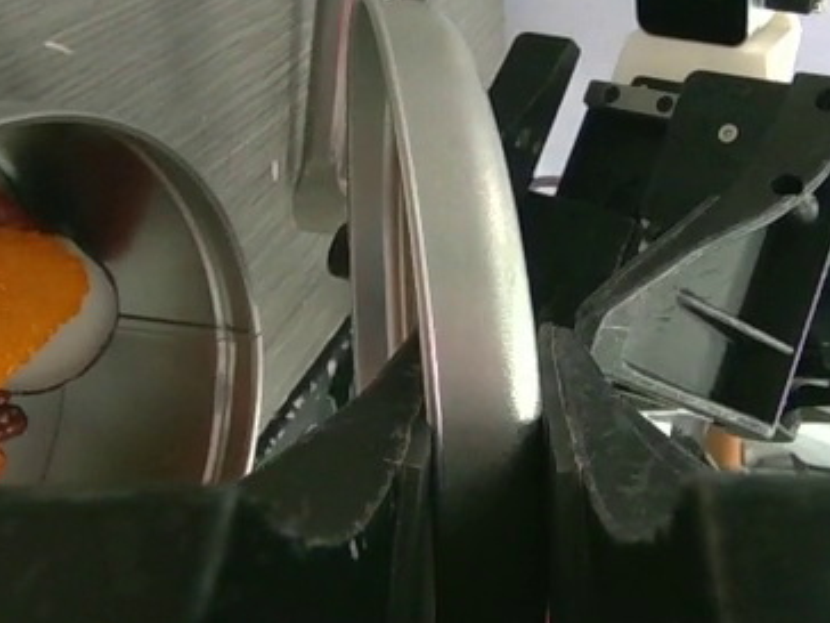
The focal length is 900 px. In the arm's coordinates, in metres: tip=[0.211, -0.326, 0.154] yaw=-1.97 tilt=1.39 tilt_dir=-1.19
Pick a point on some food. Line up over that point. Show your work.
Food: at (7, 306)
Going straight down, the gripper lands at: (16, 304)
Error right in the picture ≈ -0.001 m
Error up in the picture ≈ 0.000 m
Picture right, in the arm's axes = (cos(yaw), sin(yaw)) = (cos(-1.97), sin(-1.97)) = (-0.389, -0.921)
Picture up, in the arm's axes = (-sin(yaw), cos(yaw)) = (0.921, -0.389)
Move = error right × picture right + error up × picture up = -0.001 × (-0.389, -0.921) + 0.000 × (0.921, -0.389) = (0.000, 0.001) m
New position = tip + move = (0.211, -0.326) + (0.000, 0.001) = (0.211, -0.325) m
Length of the move = √(0.000² + 0.001²) = 0.001 m
Lined up before the move (within 0.02 m)? 0.001 < 0.02, so yes
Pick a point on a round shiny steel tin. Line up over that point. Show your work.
Round shiny steel tin: at (165, 409)
Going straight down, the gripper lands at: (16, 304)
Error right in the picture ≈ 0.058 m
Error up in the picture ≈ -0.039 m
Picture right, in the arm's axes = (cos(yaw), sin(yaw)) = (cos(-1.97), sin(-1.97)) = (-0.389, -0.921)
Picture up, in the arm's axes = (-sin(yaw), cos(yaw)) = (0.921, -0.389)
Move = error right × picture right + error up × picture up = 0.058 × (-0.389, -0.921) + (-0.039) × (0.921, -0.389) = (-0.058, -0.038) m
New position = tip + move = (0.211, -0.326) + (-0.058, -0.038) = (0.153, -0.364) m
Length of the move = √((-0.058)² + (-0.038)²) = 0.069 m
Lined up before the move (within 0.02 m)? 0.069 ≥ 0.02, so no
